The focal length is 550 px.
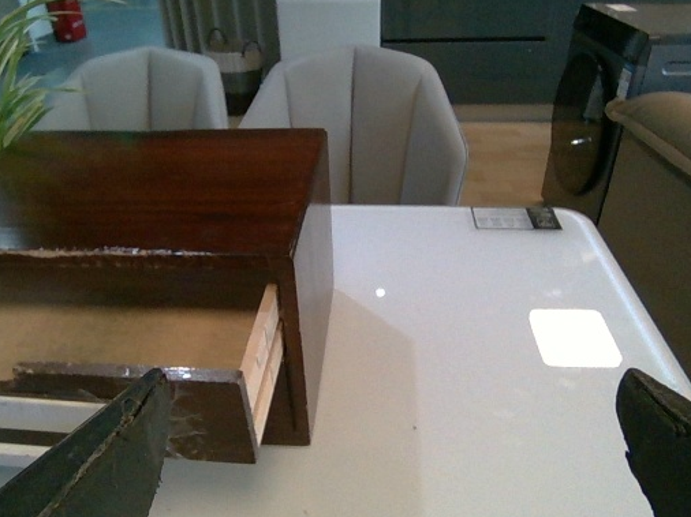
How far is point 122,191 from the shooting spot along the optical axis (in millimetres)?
461

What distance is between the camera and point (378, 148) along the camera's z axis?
106.9 centimetres

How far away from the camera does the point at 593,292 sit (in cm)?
70.6

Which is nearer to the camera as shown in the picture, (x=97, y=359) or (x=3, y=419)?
(x=3, y=419)

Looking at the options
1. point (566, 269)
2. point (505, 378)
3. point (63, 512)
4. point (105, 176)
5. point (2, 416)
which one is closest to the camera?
point (63, 512)

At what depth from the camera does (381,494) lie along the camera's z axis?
0.464 m

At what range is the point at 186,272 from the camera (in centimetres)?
38.6

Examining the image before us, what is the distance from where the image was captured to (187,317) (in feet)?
1.474

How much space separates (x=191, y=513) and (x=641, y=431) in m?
0.440

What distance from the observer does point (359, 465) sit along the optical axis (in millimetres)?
487

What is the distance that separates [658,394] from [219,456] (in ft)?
0.969

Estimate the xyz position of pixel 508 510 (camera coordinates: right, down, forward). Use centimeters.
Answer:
(13.8, 21.3, 45.3)

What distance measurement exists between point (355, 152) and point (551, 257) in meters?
0.463

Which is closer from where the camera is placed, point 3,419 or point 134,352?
point 3,419

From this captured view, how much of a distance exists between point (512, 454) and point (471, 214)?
0.450 metres

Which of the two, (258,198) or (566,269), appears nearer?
(258,198)

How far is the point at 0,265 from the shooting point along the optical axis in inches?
15.48

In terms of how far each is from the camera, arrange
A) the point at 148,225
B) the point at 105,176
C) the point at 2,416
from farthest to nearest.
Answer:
the point at 105,176 → the point at 148,225 → the point at 2,416

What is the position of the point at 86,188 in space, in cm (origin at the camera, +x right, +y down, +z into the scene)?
(-22.2, -6.0, 46.5)

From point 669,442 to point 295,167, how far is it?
43.2 centimetres

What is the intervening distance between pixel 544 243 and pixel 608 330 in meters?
0.189

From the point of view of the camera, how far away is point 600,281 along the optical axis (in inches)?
28.54

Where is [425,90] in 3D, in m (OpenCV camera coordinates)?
(0.148, -0.311, 1.010)
